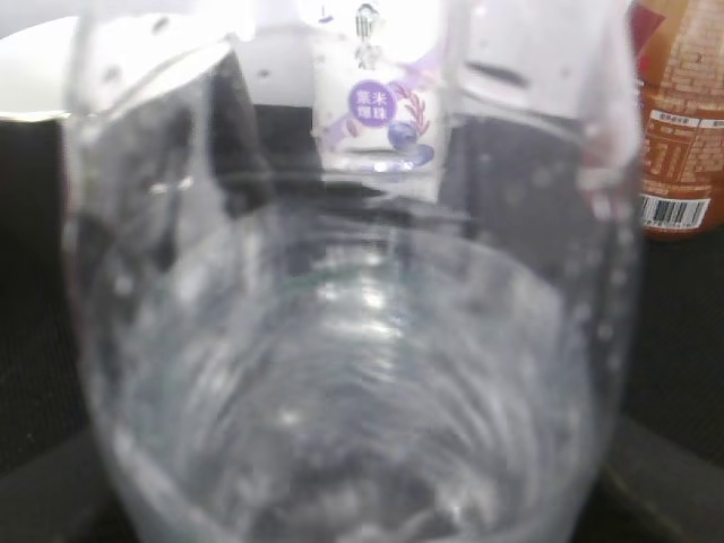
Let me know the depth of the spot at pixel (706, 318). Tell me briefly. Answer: Roughly 7.6 inches from the viewpoint.
